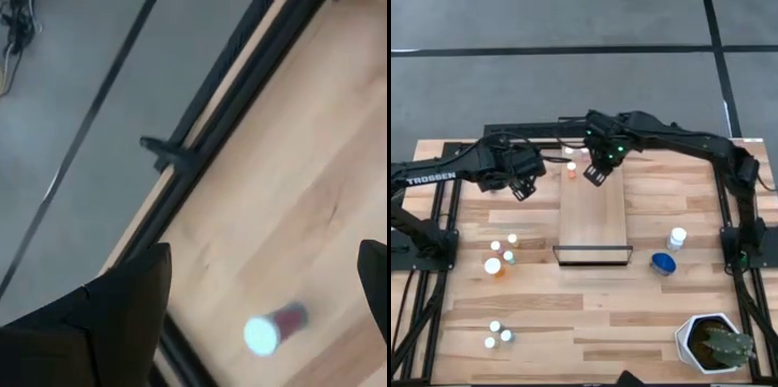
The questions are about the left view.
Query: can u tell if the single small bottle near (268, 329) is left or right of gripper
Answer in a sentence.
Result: From the hand's current position, the single small bottle near (268, 329) is to the right.
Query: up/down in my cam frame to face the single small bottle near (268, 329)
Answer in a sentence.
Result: To line up on the single small bottle near (268, 329), the camera view shows the gripper should go down.
